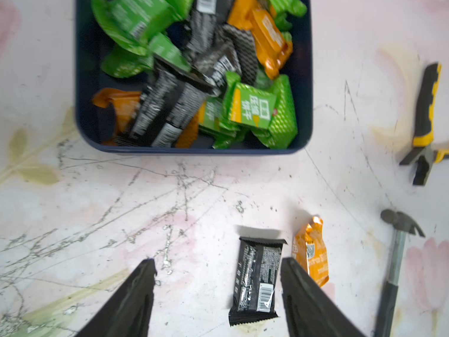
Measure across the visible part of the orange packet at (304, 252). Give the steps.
Physical size: about 3.6 cm
Endpoints: (292, 254), (326, 250)
Size in the image = sqrt((326 - 292)^2 + (254 - 250)^2) = 34 px
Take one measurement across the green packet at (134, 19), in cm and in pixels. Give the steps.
Physical size: about 7.4 cm
Endpoints: (95, 19), (184, 19)
Size in the image = 184 - 95 = 89 px
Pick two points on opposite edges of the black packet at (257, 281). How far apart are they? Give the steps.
Physical size: about 4.2 cm
Endpoints: (235, 279), (275, 284)
Size in the image = sqrt((275 - 235)^2 + (284 - 279)^2) = 40 px
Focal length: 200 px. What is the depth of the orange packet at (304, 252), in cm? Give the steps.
Depth = focal length * physical size / size in the image = 200 * 3.6 / 34 = 21.2 cm
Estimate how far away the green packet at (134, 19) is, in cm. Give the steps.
Depth = focal length * physical size / size in the image = 200 * 7.4 / 89 = 16.6 cm
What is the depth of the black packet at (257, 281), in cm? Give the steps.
Depth = focal length * physical size / size in the image = 200 * 4.2 / 40 = 21.0 cm
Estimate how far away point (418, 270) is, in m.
0.290
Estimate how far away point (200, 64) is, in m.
0.168
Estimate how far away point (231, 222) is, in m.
0.214
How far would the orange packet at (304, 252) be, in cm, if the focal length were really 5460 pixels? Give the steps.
Depth = focal length * physical size / size in the image = 5460 * 3.6 / 34 = 578.1 cm
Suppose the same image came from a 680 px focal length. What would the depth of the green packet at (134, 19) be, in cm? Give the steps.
Depth = focal length * physical size / size in the image = 680 * 7.4 / 89 = 56.5 cm
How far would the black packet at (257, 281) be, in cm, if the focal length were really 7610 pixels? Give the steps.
Depth = focal length * physical size / size in the image = 7610 * 4.2 / 40 = 799.0 cm
